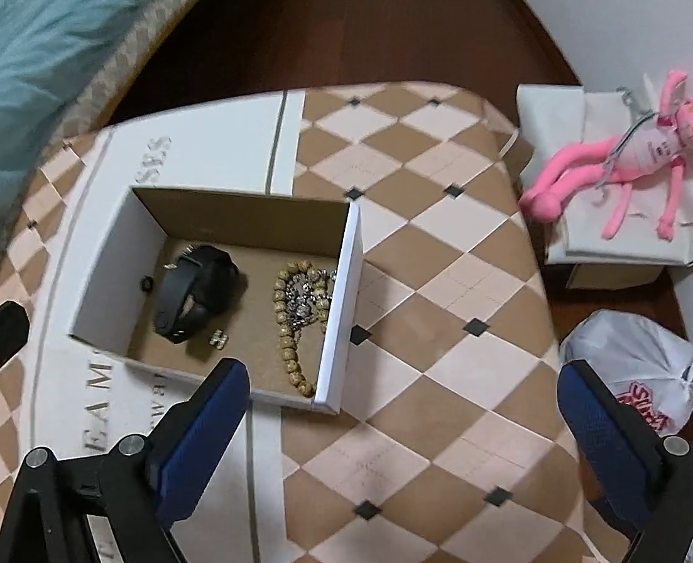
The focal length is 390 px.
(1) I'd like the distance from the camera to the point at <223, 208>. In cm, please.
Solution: 25.9 centimetres
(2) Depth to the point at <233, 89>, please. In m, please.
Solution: 1.081 metres
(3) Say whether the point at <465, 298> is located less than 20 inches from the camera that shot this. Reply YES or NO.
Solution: YES
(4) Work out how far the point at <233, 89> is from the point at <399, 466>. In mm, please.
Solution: 1183 millimetres
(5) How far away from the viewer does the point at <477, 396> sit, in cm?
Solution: 23.9 centimetres
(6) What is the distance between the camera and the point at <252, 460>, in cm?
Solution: 23.5 centimetres
